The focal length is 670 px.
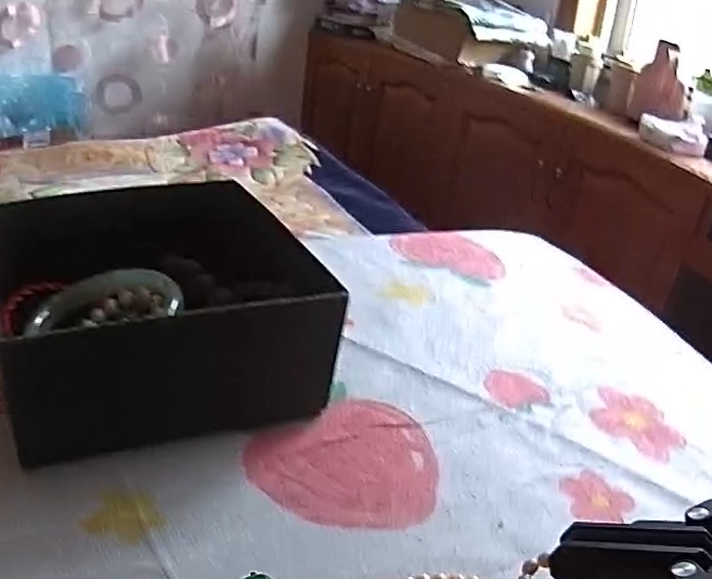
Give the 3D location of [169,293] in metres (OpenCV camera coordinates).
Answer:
(-0.080, 0.000, 0.280)

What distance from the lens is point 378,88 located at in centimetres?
201.9

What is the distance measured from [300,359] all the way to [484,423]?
92 mm

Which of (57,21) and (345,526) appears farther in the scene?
(57,21)

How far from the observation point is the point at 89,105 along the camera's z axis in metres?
1.948

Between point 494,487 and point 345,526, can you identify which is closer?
point 345,526

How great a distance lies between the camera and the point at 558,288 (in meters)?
0.435

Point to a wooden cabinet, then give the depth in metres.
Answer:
(584, 165), 1.447 metres

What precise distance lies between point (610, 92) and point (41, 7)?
5.332 feet

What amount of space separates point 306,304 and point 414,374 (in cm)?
9.1

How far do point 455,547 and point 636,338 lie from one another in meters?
0.234

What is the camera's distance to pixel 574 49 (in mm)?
1790

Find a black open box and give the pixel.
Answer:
(162,316)

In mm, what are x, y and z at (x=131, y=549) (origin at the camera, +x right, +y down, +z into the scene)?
(-71, 81, 192)

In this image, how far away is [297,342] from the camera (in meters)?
0.246

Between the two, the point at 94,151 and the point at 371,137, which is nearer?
the point at 94,151

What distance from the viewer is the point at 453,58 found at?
1.747m

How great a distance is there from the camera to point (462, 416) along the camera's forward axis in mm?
288

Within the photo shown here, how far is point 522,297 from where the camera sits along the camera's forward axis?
16.07 inches
